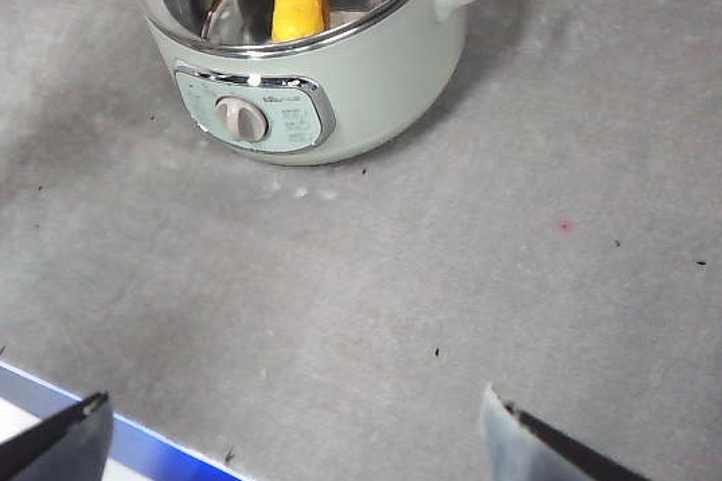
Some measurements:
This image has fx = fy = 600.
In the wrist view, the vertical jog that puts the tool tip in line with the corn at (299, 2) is 11.1 cm up.
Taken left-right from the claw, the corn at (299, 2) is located 0.6 cm to the left.
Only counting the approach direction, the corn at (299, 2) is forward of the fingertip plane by 40.5 cm.
